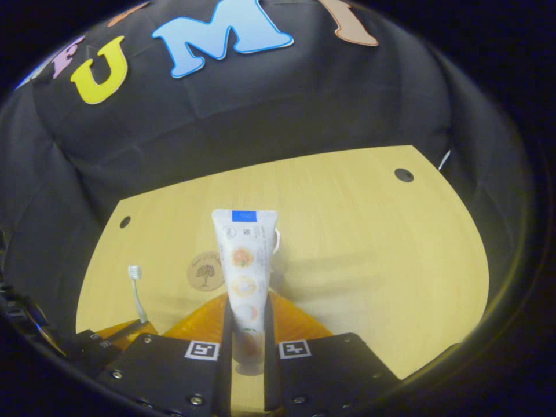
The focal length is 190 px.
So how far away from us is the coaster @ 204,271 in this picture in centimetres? 31.0 centimetres
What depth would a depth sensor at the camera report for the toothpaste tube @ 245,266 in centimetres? 11.5 centimetres
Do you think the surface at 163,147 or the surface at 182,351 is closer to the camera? the surface at 182,351
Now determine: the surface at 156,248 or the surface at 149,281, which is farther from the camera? the surface at 156,248
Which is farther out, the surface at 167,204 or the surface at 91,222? the surface at 91,222
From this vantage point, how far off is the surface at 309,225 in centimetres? 35.6 centimetres
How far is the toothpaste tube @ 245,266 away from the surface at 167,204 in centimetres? 46.9 centimetres
